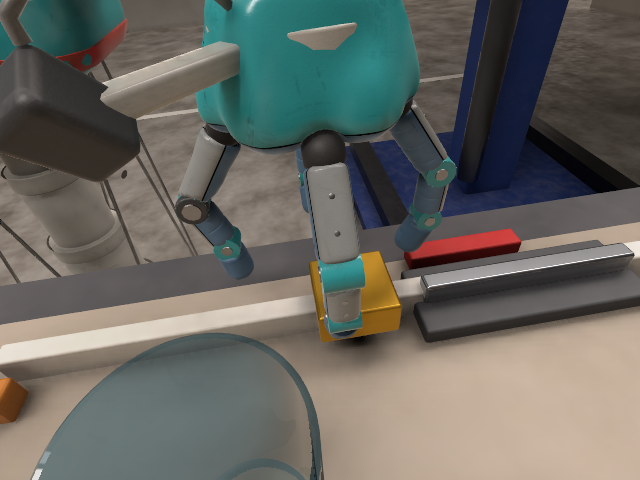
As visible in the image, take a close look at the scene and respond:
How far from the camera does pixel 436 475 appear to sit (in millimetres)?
164

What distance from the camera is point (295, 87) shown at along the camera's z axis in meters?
0.109

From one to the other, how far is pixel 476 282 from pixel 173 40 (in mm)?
6062

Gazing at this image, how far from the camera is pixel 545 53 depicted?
4.594 feet

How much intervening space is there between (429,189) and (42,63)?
0.152 meters

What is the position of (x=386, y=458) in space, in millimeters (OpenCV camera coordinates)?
(31, 103, 171)

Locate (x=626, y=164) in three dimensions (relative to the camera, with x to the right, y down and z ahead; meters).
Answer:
(1.679, -0.414, 1.996)

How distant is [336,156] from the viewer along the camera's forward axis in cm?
11.9

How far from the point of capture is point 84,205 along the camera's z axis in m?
0.687

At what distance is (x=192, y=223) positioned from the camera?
0.170 metres

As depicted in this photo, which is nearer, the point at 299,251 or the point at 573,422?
the point at 573,422

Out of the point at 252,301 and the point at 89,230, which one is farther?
the point at 89,230

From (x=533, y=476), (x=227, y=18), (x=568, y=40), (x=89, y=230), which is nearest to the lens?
(x=227, y=18)

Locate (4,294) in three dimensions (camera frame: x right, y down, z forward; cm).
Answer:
(-23.5, 4.1, 27.2)

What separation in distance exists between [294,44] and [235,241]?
0.340 ft

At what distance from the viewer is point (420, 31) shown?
4.450m

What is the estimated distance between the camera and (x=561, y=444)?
0.557 feet

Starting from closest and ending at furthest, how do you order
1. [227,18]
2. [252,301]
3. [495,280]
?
[227,18]
[495,280]
[252,301]

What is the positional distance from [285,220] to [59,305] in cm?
160.5

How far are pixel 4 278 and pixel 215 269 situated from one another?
78.42 inches

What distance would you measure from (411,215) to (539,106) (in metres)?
3.022

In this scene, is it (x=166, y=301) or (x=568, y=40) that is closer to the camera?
(x=166, y=301)

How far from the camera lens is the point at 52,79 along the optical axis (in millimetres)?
73
